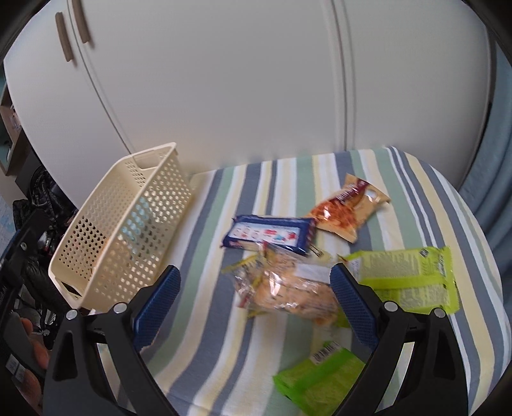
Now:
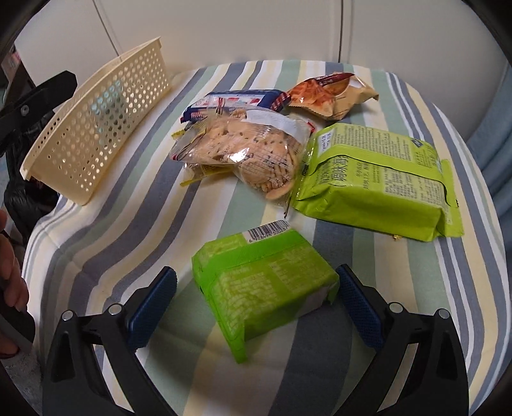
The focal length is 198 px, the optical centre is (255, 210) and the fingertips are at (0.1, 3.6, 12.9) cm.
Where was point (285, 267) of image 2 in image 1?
[343, 375]
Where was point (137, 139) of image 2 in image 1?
[175, 258]
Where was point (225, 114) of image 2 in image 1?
[272, 258]
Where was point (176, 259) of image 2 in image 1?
[254, 375]
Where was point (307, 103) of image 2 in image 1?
[332, 224]
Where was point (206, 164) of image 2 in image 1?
[268, 309]
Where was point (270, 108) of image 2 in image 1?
[307, 244]
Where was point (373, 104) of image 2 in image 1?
[385, 205]
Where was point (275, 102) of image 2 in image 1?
[308, 233]
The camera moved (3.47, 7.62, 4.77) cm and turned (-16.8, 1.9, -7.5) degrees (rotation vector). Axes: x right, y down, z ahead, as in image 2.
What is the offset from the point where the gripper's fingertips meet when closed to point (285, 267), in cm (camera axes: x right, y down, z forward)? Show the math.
In image 1: (343, 375)
Lens distortion: too large to triangulate
Depth ≈ 9.5 cm
Right of the camera = (x − centre x) × depth ÷ focal length = (285 − 255) × 9.5 ÷ 198 = 1.4 cm
Down from the camera = (y − centre y) × depth ÷ focal length = (267 − 210) × 9.5 ÷ 198 = 2.7 cm
From the fingertips = (right, down, depth) − fingertips = (1.4, 2.7, 9.5) − (0.1, 3.6, 12.9) = (1.3, -0.9, -3.4) cm
Between the fingers? maybe
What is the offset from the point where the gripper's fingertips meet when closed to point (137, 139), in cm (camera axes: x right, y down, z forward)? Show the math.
In image 1: (175, 258)
Lens distortion: too large to triangulate
Depth ≈ 23.1 cm
Right of the camera ≈ -16.8 cm
Down from the camera ≈ -10.2 cm
From the fingertips = (right, down, depth) − fingertips = (-16.8, -10.2, 23.1) − (0.1, 3.6, 12.9) = (-16.9, -13.8, 10.2) cm
Between the fingers? no
